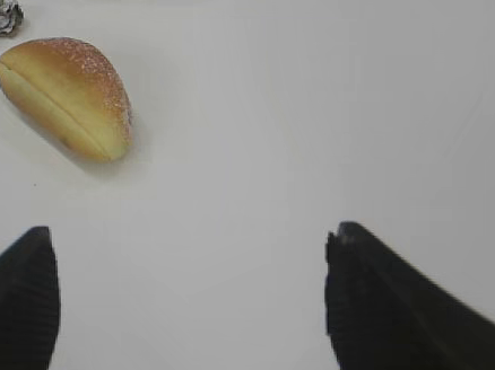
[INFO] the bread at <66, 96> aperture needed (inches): 2.6
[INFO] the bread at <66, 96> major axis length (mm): 103
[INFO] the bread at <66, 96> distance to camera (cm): 36.1
